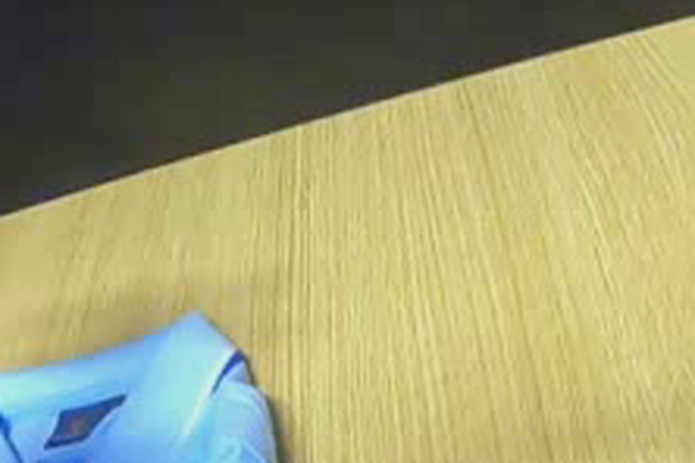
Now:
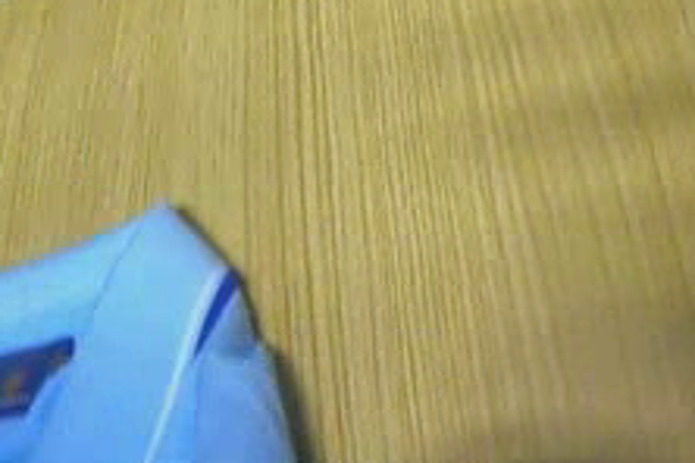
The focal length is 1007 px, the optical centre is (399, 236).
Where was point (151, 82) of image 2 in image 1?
[188, 247]
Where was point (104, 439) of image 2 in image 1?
[140, 454]
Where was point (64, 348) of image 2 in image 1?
[116, 402]
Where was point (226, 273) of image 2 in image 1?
[234, 353]
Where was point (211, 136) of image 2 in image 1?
[228, 279]
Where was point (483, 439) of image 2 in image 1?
[389, 439]
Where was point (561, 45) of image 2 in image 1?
[462, 219]
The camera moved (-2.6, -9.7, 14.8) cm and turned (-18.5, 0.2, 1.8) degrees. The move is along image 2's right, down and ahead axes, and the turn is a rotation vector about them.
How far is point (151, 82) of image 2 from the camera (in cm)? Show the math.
Match in image 1: (188, 247)
Lens distortion: too large to triangulate
Depth by eye ≈ 37.5 cm
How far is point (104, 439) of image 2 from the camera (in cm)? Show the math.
Match in image 1: (140, 454)
Lens distortion: too large to triangulate
Depth by eye ≈ 28.3 cm
